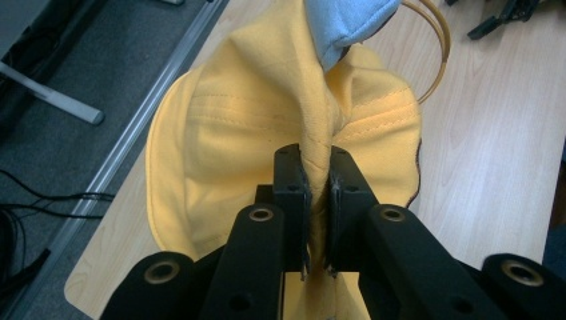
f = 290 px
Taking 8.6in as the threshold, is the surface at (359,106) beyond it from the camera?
No
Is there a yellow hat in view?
Yes
